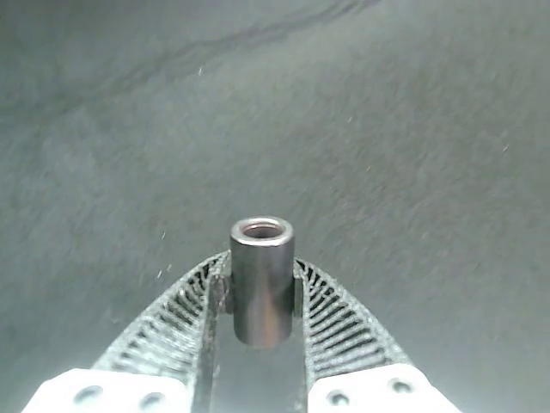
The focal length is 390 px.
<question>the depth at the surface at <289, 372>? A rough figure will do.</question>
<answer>About 0.19 meters.</answer>
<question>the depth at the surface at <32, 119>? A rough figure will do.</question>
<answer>About 0.21 meters.</answer>
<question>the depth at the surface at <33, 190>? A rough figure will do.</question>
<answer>About 0.20 meters.</answer>
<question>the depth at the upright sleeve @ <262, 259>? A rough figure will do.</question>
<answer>About 0.11 meters.</answer>
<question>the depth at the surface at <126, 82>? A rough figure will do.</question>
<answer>About 0.23 meters.</answer>
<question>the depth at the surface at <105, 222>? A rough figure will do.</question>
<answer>About 0.20 meters.</answer>
